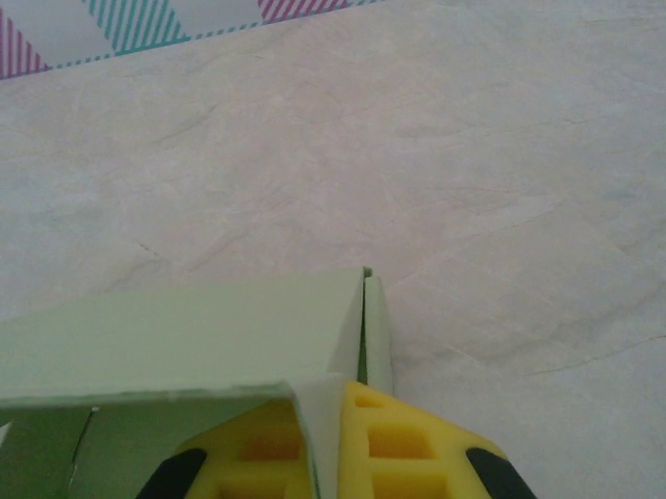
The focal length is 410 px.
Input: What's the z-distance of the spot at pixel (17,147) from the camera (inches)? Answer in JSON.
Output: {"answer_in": 14.4}
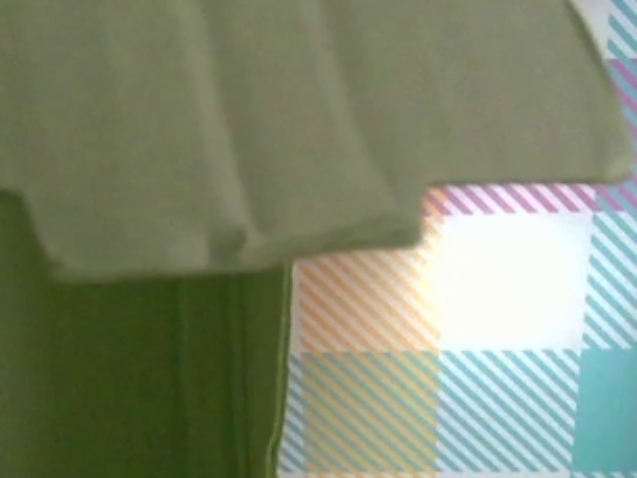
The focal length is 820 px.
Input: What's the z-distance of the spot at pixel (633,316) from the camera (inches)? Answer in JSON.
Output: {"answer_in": 20.4}
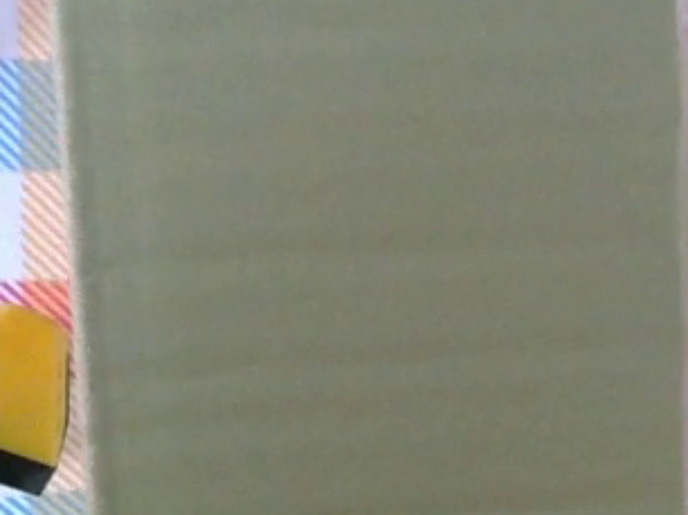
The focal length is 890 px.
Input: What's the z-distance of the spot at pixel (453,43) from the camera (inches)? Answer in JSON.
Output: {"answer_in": 2.3}
